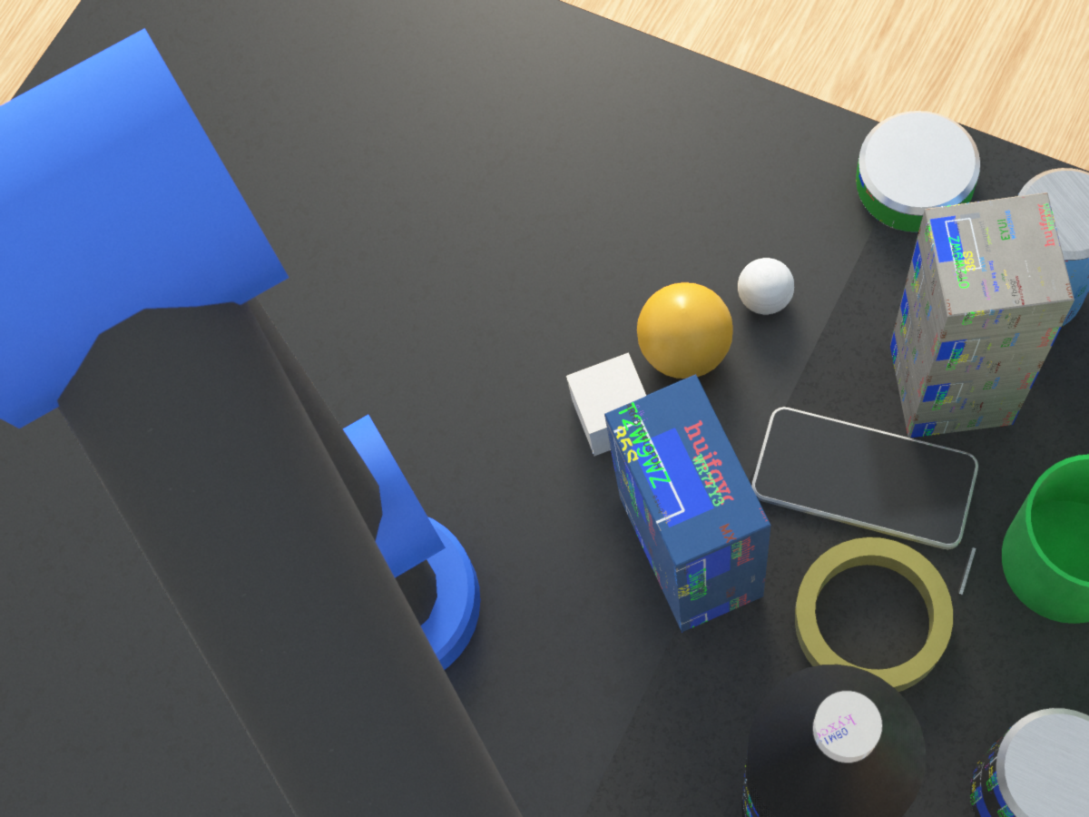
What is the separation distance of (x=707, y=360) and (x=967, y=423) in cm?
18.2

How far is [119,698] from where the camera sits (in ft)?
3.546

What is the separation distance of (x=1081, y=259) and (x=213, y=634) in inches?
26.93

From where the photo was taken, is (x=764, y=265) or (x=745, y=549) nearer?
(x=745, y=549)

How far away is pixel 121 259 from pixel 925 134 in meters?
0.796

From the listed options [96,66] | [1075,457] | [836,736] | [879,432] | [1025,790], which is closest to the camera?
[96,66]

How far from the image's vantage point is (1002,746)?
905mm

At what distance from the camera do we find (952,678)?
3.369 feet

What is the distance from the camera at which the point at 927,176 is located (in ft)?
3.675

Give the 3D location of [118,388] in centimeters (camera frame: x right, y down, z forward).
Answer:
(-12.8, -0.6, 47.5)

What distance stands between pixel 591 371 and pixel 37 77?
53.9cm

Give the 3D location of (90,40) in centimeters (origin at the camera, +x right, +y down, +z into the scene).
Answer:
(-36.9, -29.9, 128.2)

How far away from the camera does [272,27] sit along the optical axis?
1.268m

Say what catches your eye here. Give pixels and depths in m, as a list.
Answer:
- ball (684, 330): 1.067 m

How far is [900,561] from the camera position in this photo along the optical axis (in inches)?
40.70

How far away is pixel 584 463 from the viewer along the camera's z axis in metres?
1.108

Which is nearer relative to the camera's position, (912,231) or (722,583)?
(722,583)

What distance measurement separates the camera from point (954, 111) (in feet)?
6.247
